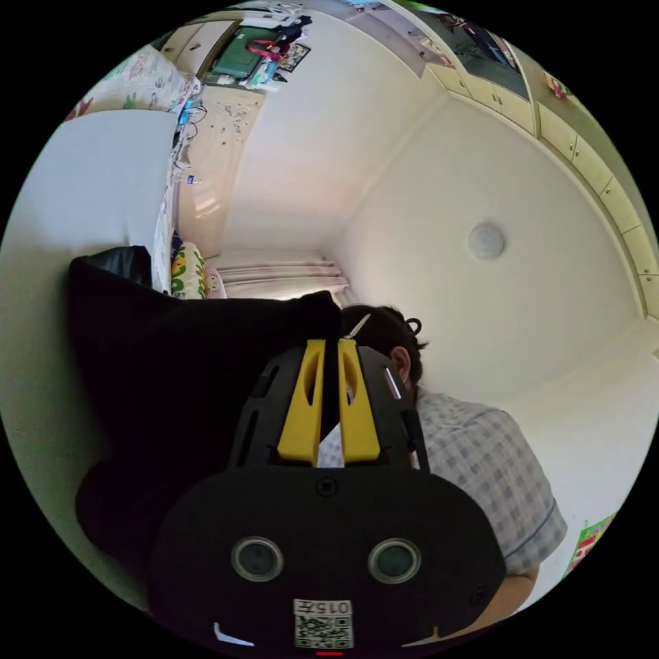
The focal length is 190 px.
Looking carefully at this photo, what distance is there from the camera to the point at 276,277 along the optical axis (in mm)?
2382

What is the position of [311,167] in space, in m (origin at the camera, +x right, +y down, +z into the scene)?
(-0.239, -1.943, 1.704)

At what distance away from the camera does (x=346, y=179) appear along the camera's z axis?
203.4 cm

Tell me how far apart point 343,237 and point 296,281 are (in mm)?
1199

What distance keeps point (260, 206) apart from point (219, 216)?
50.3 cm

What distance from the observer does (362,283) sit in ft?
9.568

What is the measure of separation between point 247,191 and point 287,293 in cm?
133.2

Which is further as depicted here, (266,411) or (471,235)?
(471,235)

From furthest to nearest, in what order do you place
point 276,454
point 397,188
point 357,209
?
point 357,209 → point 397,188 → point 276,454

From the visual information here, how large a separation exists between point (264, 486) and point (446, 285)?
2389 millimetres

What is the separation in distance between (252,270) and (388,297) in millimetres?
1852

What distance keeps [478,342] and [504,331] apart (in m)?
0.320

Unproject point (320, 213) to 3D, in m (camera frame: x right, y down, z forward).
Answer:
(-0.178, -1.747, 2.417)

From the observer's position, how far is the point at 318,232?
2748mm

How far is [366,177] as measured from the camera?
82.62 inches

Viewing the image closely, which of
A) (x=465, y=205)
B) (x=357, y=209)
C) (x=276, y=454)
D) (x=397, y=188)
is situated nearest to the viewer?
(x=276, y=454)

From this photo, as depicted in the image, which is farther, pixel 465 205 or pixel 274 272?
pixel 274 272

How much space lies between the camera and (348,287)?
3.093 meters

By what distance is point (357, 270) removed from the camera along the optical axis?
2918mm

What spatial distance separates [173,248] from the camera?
46.84 inches

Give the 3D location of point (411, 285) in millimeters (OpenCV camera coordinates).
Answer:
(1003, -637, 2284)

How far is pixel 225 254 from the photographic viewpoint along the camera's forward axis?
218.9cm

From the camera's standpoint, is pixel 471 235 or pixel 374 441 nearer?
pixel 374 441
